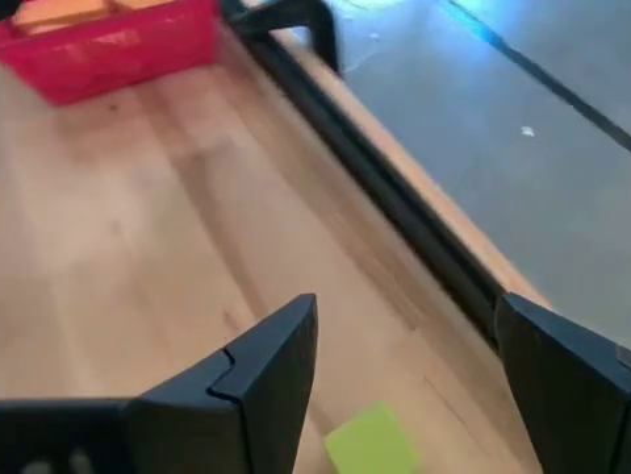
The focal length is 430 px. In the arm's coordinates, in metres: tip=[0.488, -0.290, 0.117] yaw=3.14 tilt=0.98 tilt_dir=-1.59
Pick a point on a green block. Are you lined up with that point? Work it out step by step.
Green block: pixel (372, 441)
Spot straight below the gripper: (390, 404)
Error right in the image ≈ -0.008 m
Error up in the image ≈ -0.015 m
Image right, in the arm's axes = (cos(yaw), sin(yaw)) = (cos(3.14), sin(3.14)) = (-1.000, 0.002)
Image up, in the arm's axes = (-sin(yaw), cos(yaw)) = (-0.002, -1.000)
Move = error right * image right + error up * image up = -0.008 * (-1.000, 0.002) + (-0.015) * (-0.002, -1.000) = (0.008, 0.015) m
Target = tip + move = (0.488, -0.290) + (0.008, 0.015) = (0.496, -0.275) m
Length of the move = sqrt(0.008^2 + 0.015^2) = 0.017 m
Lined up (within 0.02 m)? 0.017 < 0.02, so yes
